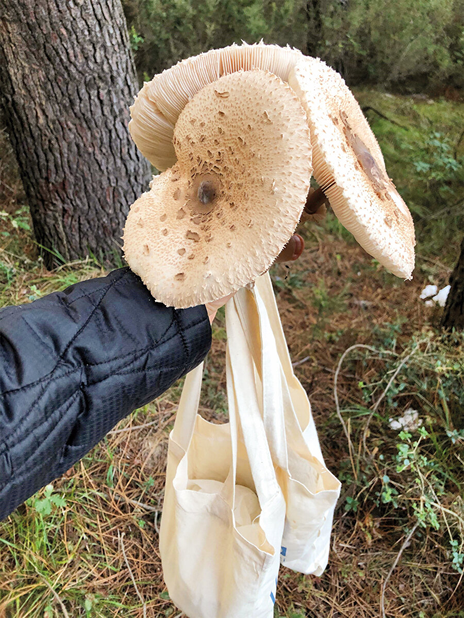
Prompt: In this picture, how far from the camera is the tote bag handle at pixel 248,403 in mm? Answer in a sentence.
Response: The estimated depth of the tote bag handle at pixel 248,403 from the camera is 679mm.

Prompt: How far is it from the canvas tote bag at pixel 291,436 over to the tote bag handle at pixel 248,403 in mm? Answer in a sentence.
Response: Going straight from the canvas tote bag at pixel 291,436 to the tote bag handle at pixel 248,403 covers 137mm.

